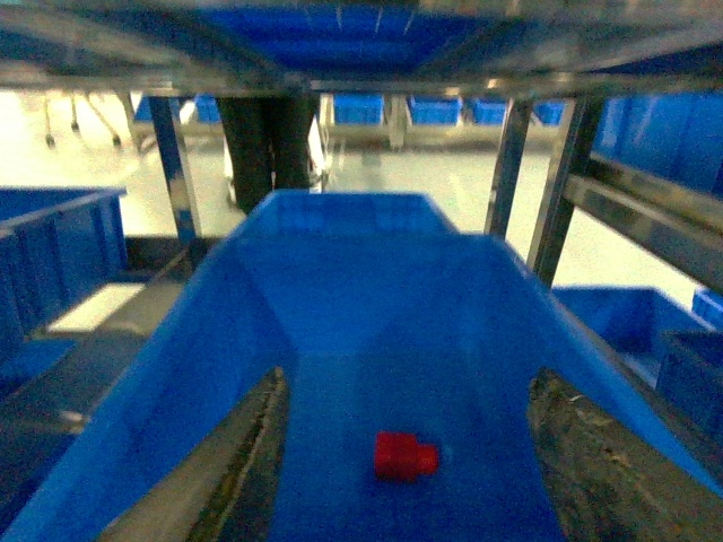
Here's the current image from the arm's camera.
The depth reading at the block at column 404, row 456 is 41 cm.
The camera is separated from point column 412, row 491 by 41 cm.
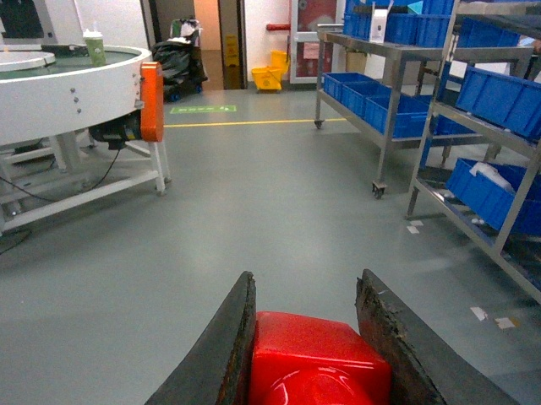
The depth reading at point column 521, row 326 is 136 cm.
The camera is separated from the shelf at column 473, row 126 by 140 cm.
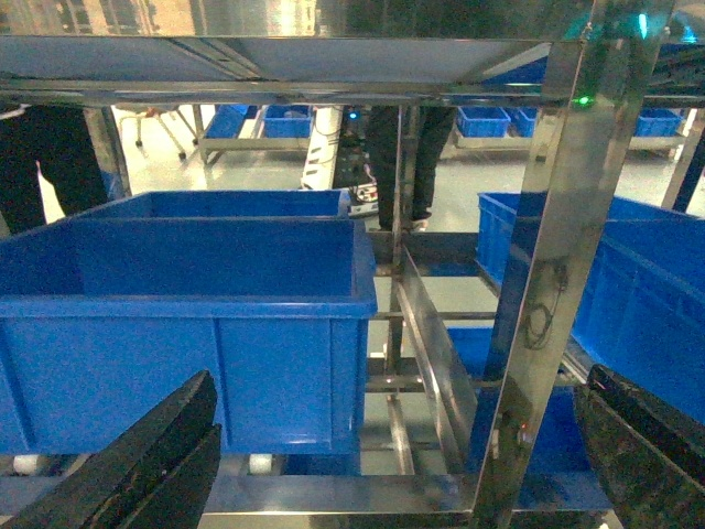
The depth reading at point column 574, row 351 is 65 cm.
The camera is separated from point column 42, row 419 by 43 cm.
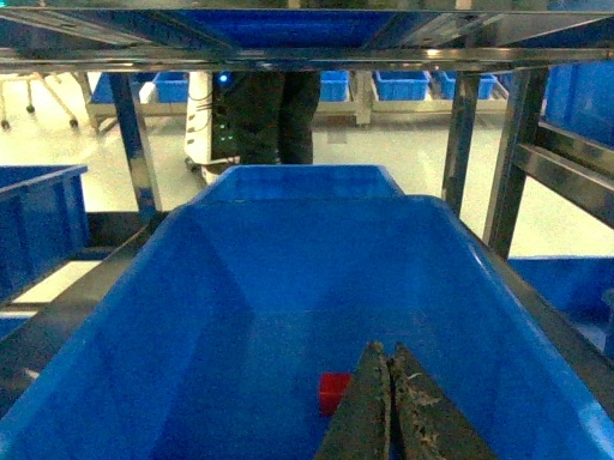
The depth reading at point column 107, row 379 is 35 cm.
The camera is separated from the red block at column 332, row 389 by 47 cm.
